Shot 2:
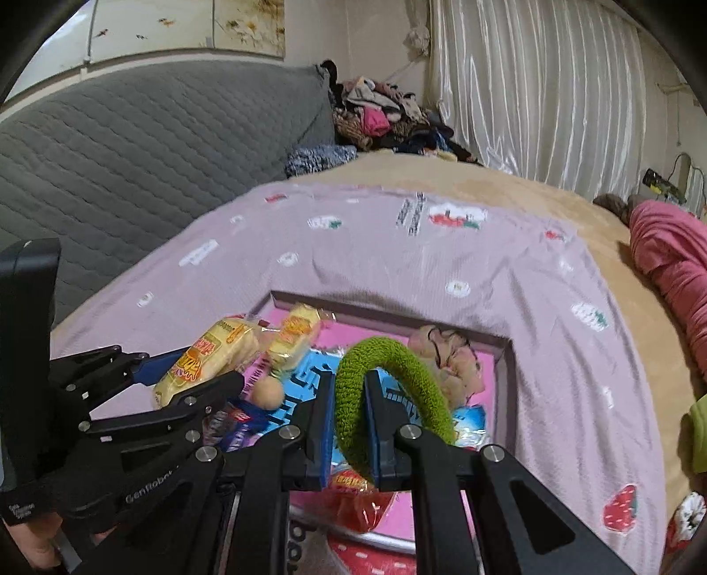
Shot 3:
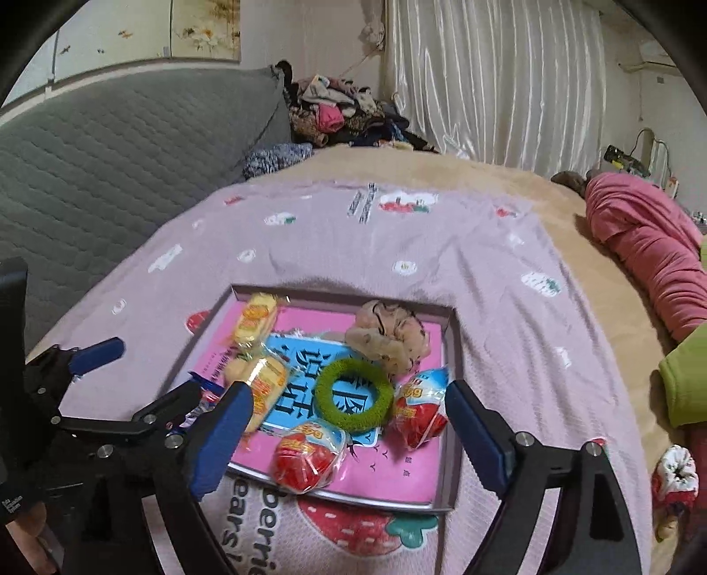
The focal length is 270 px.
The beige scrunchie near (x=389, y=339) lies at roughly 24.7 cm from the camera.
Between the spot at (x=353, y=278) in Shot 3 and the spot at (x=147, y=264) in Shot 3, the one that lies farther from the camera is the spot at (x=147, y=264) in Shot 3.
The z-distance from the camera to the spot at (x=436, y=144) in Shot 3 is 184.3 cm.
